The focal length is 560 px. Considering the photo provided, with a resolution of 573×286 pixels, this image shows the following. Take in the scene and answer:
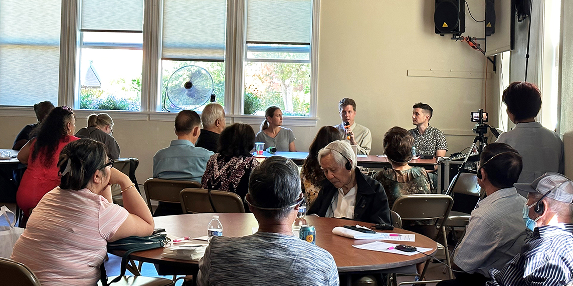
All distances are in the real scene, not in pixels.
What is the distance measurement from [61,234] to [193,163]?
2.18 m

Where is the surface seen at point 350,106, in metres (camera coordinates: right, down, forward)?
(0.79, -0.45, 6.90)

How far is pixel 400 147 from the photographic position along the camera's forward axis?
3932 mm

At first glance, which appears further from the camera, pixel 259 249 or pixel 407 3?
pixel 407 3

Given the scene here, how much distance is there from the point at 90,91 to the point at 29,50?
1009 millimetres

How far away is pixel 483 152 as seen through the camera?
2.73m

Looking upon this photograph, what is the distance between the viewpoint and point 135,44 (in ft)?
25.5

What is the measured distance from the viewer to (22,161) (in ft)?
15.9

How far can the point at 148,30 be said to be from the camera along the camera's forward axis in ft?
25.1

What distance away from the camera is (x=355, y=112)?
7007 mm

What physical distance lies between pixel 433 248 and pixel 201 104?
5574 millimetres

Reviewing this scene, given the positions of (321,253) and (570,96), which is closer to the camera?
(321,253)

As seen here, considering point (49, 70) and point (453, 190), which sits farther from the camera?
point (49, 70)

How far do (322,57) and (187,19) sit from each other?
6.24ft

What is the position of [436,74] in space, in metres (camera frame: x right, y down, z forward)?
(1.95, -0.89, 7.33)

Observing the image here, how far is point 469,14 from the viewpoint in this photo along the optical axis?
693 cm

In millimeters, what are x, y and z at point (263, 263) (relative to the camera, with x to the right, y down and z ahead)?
(-65, 351, 1638)

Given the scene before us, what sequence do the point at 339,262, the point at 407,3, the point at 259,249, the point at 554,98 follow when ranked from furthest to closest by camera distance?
the point at 407,3 → the point at 554,98 → the point at 339,262 → the point at 259,249

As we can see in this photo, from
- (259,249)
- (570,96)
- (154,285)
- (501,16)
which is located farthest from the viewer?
(501,16)

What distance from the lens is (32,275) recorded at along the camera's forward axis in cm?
205

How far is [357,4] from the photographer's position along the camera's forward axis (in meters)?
7.40

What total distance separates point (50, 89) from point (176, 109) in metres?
1.79

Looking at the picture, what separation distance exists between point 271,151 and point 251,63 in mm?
1810
